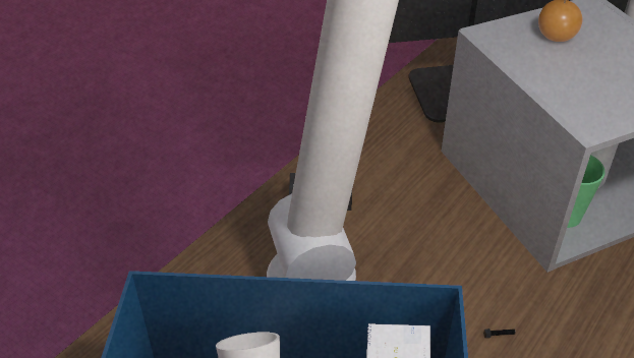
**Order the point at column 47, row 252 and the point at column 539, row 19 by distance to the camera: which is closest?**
The point at column 539, row 19.

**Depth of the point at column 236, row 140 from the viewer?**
271.7 centimeters.

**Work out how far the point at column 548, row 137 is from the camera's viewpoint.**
106.3 centimeters.

